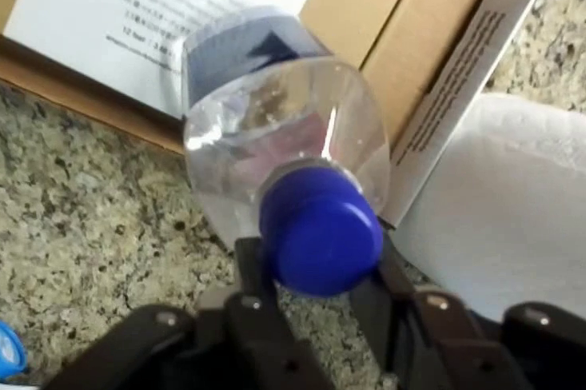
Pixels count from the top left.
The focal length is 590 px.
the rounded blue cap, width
2.9 cm
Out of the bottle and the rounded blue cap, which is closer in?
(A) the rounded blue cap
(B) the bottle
A
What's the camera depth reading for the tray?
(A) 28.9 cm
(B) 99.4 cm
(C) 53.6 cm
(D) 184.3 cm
A
